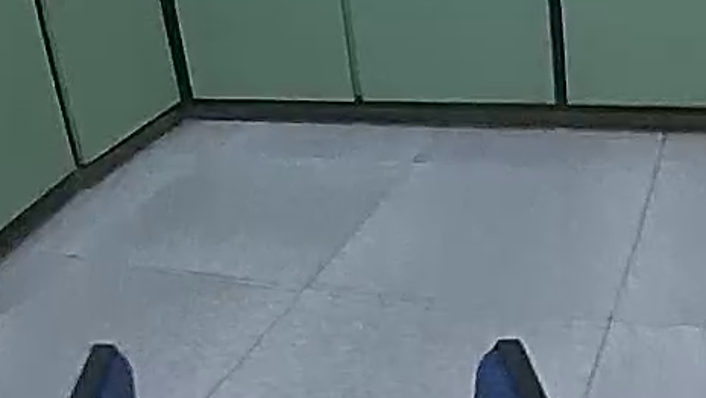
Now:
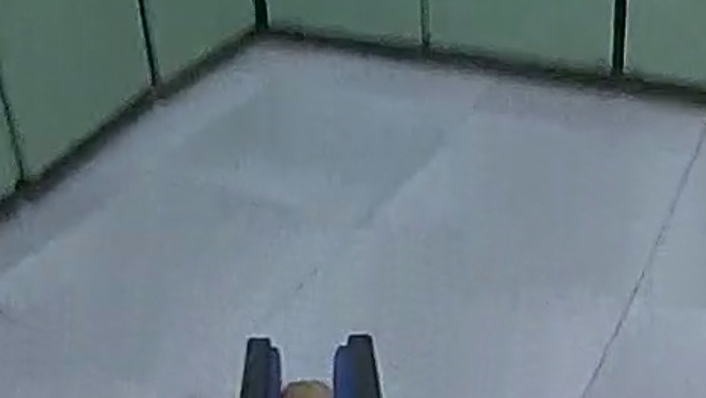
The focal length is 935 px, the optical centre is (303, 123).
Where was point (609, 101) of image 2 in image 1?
[557, 132]
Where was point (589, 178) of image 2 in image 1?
[546, 211]
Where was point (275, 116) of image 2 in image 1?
[207, 187]
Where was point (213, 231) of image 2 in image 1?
[149, 307]
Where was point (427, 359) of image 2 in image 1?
out of view
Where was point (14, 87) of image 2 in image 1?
out of view
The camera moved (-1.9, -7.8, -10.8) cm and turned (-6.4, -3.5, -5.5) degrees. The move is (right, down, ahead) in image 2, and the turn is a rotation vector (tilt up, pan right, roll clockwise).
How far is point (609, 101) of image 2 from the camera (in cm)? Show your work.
Same point in image 1: (557, 132)
Lens distortion: too large to triangulate
Estimated depth ≈ 193.9 cm
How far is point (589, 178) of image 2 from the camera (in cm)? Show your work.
Same point in image 1: (546, 211)
Lens distortion: too large to triangulate
Estimated depth ≈ 166.8 cm
